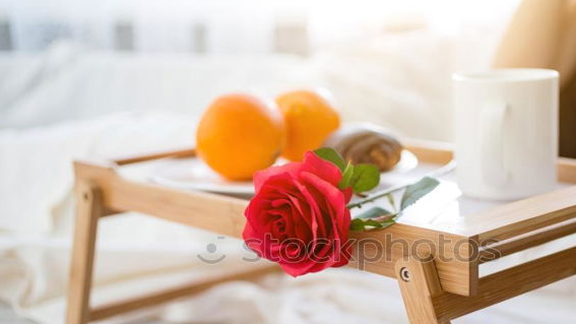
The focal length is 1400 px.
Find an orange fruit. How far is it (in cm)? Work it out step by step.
Position in the image: (240, 135)
Edges: (198, 154), (280, 116)
Apparent size = sqrt((280 - 198)**2 + (154 - 116)**2) = 90 px
Real size ~ 7.6 cm
Depth = focal length * real size / apparent size = 1400 * 7.6 / 90 = 118.2 cm
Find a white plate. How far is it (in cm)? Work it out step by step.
Position in the image: (219, 184)
Edges: (148, 178), (417, 166)
Apparent size = sqrt((417 - 148)**2 + (178 - 166)**2) = 269 px
Real size ~ 23.2 cm
Depth = focal length * real size / apparent size = 1400 * 23.2 / 269 = 120.7 cm
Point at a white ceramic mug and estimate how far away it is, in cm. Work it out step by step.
Position in the image: (506, 132)
Edges: (502, 199), (510, 69)
Apparent size = sqrt((510 - 502)**2 + (199 - 69)**2) = 130 px
Real size ~ 10.3 cm
Depth = focal length * real size / apparent size = 1400 * 10.3 / 130 = 110.9 cm
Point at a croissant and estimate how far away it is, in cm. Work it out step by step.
Position in the image: (366, 145)
Edges: (329, 136), (400, 153)
Apparent size = sqrt((400 - 329)**2 + (153 - 136)**2) = 73 px
Real size ~ 6.1 cm
Depth = focal length * real size / apparent size = 1400 * 6.1 / 73 = 117.0 cm
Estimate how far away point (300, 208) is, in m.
0.97
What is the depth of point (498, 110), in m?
1.09
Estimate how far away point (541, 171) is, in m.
1.11
